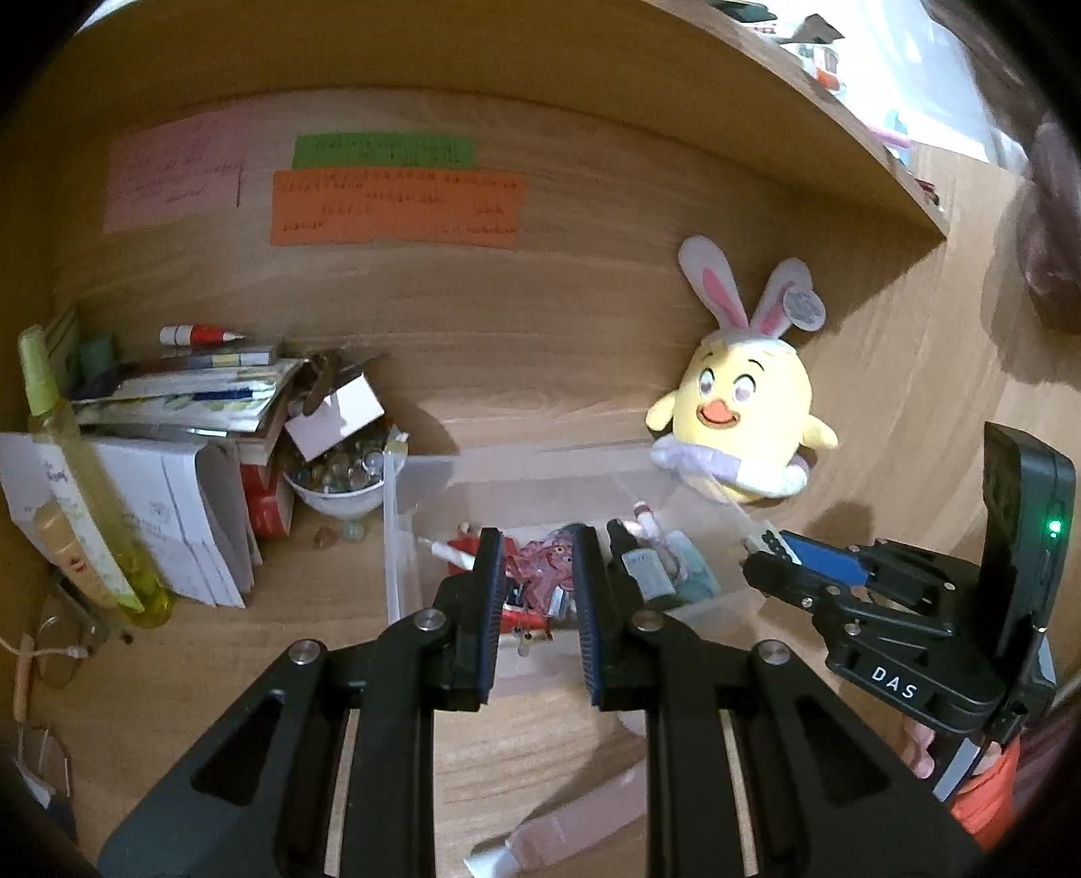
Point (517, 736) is 0.000 metres above the shelf.
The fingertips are 0.155 metres off the shelf.
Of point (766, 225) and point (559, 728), point (559, 728) is lower.
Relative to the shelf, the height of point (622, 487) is 0.035 metres.
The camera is 0.253 metres above the shelf.
